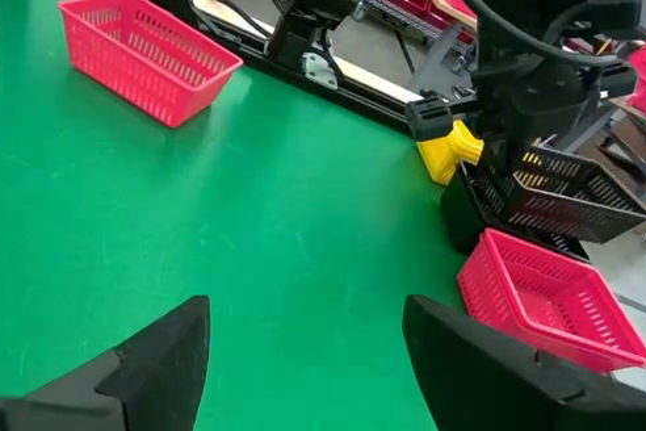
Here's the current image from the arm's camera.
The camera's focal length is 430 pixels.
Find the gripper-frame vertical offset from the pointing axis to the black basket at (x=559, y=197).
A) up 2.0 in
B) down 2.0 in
B
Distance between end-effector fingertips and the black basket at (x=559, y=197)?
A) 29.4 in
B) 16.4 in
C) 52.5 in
B
